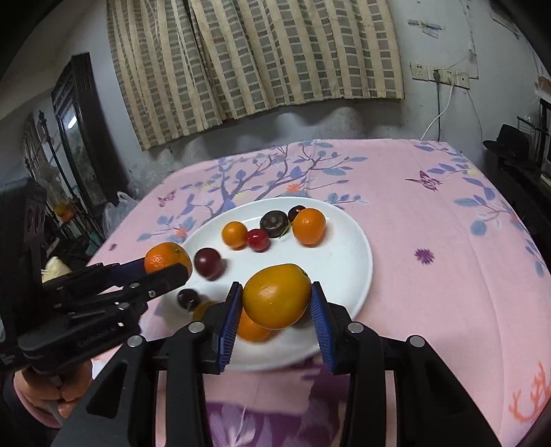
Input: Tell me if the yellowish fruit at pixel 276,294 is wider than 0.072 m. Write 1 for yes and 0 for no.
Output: 0
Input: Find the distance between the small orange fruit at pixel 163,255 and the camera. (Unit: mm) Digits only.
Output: 155
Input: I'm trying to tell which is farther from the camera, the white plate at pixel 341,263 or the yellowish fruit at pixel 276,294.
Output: white plate
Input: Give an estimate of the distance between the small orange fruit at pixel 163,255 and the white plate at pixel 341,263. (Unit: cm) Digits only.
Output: 18.7
